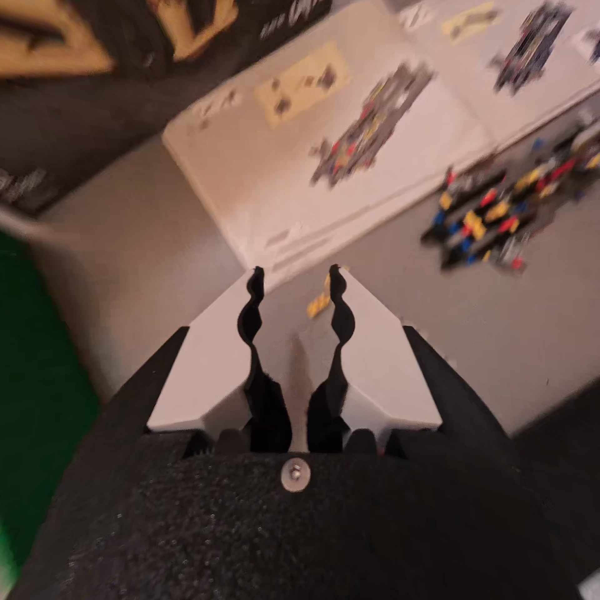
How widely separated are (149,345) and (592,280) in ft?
1.34

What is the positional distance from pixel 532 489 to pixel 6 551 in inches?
11.94

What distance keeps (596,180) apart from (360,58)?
0.873 feet

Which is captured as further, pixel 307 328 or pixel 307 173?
pixel 307 173

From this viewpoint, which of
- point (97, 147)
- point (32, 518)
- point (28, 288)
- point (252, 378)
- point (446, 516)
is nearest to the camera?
point (446, 516)

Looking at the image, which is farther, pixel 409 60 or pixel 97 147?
pixel 409 60

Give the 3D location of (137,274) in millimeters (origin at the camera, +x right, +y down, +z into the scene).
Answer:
(-145, -23, 224)

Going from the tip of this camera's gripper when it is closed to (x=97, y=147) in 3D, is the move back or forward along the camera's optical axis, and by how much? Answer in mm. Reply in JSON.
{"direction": "forward", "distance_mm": 67}

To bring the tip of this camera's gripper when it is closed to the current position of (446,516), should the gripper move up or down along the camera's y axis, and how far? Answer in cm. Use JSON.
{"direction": "down", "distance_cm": 5.3}

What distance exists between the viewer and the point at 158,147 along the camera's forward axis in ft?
0.80

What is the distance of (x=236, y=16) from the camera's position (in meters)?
0.22

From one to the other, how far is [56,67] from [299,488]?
276mm

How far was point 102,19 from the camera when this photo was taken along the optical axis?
0.542 ft

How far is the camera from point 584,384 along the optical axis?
0.726 feet

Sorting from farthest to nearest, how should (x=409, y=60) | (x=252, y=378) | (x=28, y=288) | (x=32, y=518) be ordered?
(x=409, y=60) → (x=28, y=288) → (x=32, y=518) → (x=252, y=378)

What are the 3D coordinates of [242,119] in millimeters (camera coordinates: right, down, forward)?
(-57, -179, 250)

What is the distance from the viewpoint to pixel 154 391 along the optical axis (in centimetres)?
7.0

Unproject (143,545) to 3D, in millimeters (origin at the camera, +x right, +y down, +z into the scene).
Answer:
(-25, 40, 41)

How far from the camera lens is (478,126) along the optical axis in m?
0.24

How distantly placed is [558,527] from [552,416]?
0.08 m

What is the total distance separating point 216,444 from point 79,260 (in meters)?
0.25

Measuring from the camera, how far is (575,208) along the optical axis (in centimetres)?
24.9

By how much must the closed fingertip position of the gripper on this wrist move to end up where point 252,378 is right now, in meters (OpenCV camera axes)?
(-0.014, 0.038, -0.078)

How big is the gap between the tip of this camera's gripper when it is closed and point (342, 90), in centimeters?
21.9

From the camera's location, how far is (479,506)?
1.92 inches

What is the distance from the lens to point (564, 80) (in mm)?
270

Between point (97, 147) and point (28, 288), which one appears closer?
point (28, 288)
